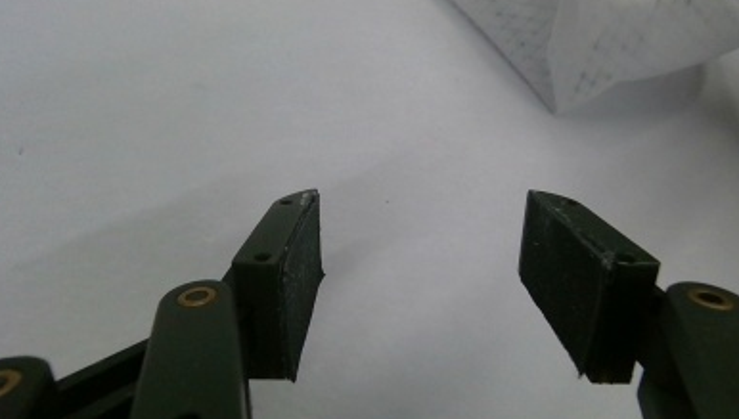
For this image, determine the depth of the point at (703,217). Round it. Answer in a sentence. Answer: The camera is separated from the point at (703,217) by 22 cm.
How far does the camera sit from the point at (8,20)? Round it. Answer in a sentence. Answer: Looking through the camera, the point at (8,20) is about 14 cm away.
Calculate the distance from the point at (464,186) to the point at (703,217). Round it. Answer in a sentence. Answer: The point at (703,217) lies at a distance from the point at (464,186) of about 15 cm.
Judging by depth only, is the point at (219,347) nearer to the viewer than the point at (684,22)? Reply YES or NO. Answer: YES.
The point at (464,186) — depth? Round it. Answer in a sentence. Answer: Along the camera's viewing axis, the point at (464,186) is 18 cm out.
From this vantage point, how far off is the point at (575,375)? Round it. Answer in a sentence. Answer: From where the picture was taken, the point at (575,375) is about 16 cm away.
